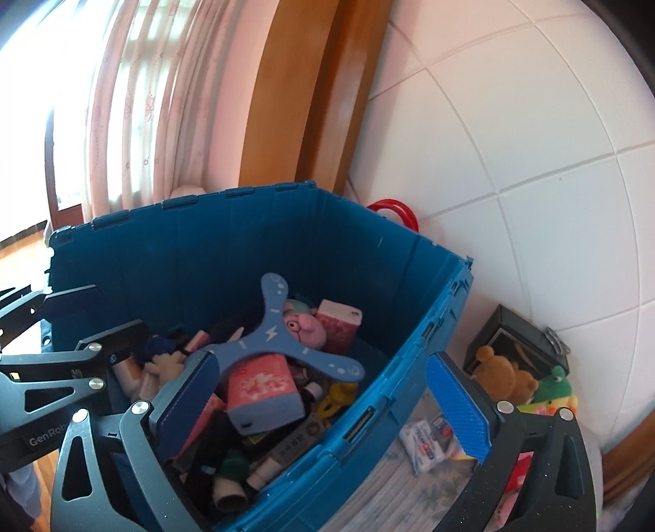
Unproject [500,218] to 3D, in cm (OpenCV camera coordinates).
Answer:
(45.4, -15.8, 52.3)

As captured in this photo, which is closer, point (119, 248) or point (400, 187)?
point (119, 248)

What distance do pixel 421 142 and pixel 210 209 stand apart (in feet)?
1.790

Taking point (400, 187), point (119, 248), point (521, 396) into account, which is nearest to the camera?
point (119, 248)

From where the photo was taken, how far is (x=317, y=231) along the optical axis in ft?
1.964

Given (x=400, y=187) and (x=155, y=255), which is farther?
(x=400, y=187)

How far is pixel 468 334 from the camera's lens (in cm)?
67.3

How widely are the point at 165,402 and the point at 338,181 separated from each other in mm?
739

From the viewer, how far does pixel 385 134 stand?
61.5cm

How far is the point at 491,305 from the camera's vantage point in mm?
607

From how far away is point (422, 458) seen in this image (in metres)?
0.365

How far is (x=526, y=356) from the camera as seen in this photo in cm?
45.7

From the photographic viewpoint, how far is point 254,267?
51.9cm

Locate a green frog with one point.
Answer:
(557, 385)

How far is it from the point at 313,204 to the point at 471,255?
1.455 feet

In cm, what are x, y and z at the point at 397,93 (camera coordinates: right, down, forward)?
(20.2, -51.1, 53.5)

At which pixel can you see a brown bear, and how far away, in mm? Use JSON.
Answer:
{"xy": [504, 377], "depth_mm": 412}

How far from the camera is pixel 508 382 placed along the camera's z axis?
1.338ft

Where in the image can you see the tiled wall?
(532, 143)

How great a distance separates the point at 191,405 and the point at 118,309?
0.362 m
